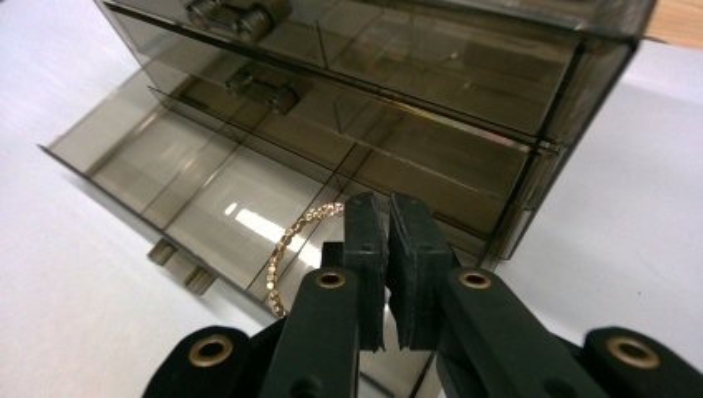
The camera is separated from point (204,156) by 21 cm.
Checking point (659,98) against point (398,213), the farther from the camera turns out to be point (659,98).
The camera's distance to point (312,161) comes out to 19 cm.
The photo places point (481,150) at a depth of 11 cm.
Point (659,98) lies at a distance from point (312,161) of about 19 cm.
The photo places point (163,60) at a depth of 19 cm.
